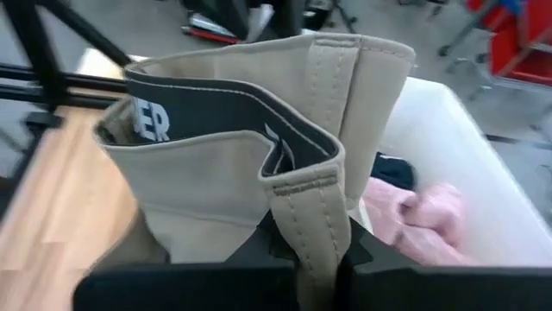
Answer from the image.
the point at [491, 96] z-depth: 287 cm.
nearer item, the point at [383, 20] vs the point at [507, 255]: The point at [507, 255].
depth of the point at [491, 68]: 263 cm.
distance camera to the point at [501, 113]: 271 cm.
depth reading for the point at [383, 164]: 60 cm.
